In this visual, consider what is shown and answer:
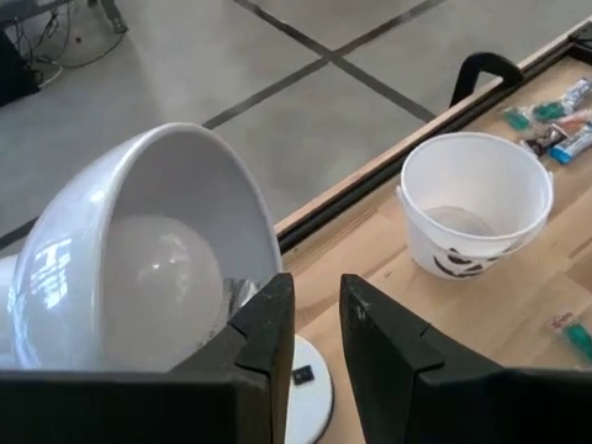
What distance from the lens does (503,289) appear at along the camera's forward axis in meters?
0.470

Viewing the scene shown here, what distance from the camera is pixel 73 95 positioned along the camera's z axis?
2418 mm

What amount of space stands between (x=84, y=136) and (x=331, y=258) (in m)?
2.118

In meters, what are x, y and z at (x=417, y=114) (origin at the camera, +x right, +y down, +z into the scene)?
(0.593, -0.527, 1.970)

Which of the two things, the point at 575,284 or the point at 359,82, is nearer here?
the point at 575,284

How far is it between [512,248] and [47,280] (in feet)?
1.366

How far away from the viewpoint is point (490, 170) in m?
0.477

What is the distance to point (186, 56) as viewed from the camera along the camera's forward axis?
99.70 inches

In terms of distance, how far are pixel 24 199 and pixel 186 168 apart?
7.200 ft

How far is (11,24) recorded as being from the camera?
242.4cm

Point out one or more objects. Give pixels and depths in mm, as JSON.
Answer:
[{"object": "white desk lamp", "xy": [121, 290], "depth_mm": 136}]

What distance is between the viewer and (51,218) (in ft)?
0.404

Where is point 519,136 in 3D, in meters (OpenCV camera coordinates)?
(0.335, -0.128, 0.606)

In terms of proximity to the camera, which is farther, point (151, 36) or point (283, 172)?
point (151, 36)

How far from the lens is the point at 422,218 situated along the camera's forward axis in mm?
404

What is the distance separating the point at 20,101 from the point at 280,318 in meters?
3.035

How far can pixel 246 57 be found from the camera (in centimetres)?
244.8

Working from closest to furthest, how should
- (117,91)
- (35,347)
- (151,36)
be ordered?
(35,347) → (117,91) → (151,36)
